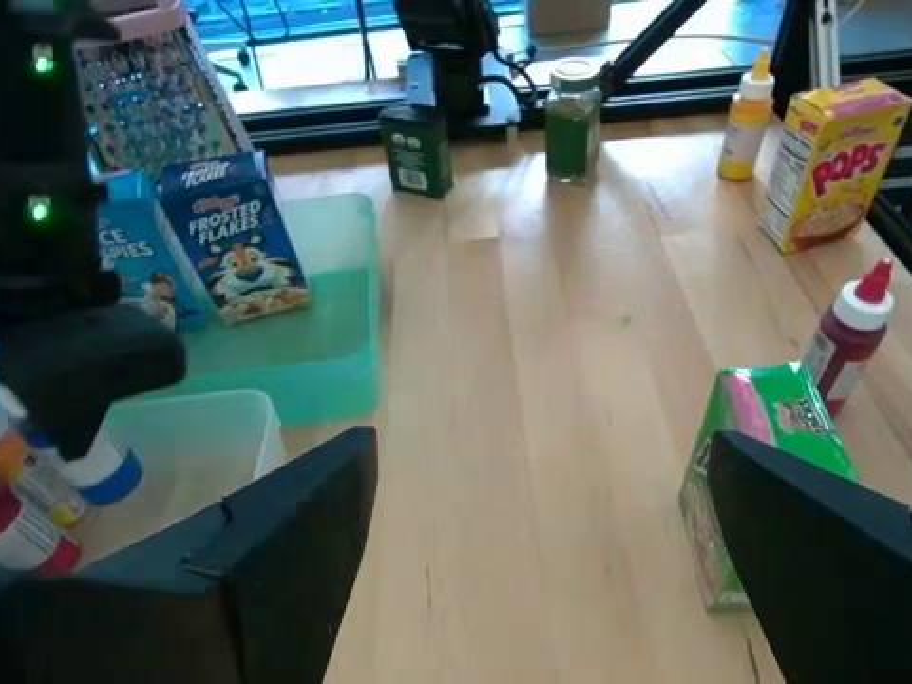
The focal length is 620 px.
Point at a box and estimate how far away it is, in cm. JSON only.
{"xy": [844, 124], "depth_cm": 44.2}
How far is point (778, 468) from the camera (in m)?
0.087
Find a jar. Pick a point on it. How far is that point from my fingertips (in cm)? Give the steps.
Where the fingertips would meet: pixel (541, 455), depth ~ 11.0 cm
Jar: pixel (574, 103), depth ~ 55.6 cm
Forward = object depth - fingertip depth = 55.6 - 11.0 = 44.6 cm
Right of the fingertips ~ 7.2 cm
Down from the fingertips ~ -24.1 cm
Total distance = sqrt(forward**2 + right**2 + down**2) = sqrt(44.6**2 + 7.2**2 + (-24.1)**2) = 51.2 cm
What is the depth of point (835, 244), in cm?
52.6
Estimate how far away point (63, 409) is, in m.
0.239
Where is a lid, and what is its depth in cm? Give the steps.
Position in the image: (865, 297)
Edge pixels: (857, 280), (886, 322)
Apparent span = sqrt((886 - 857)**2 + (322 - 280)**2) = 51 px
Actual span ~ 2.8 cm
Distance from the camera = focal length * actual span / apparent span = 620 * 2.8 / 51 = 34.0 cm
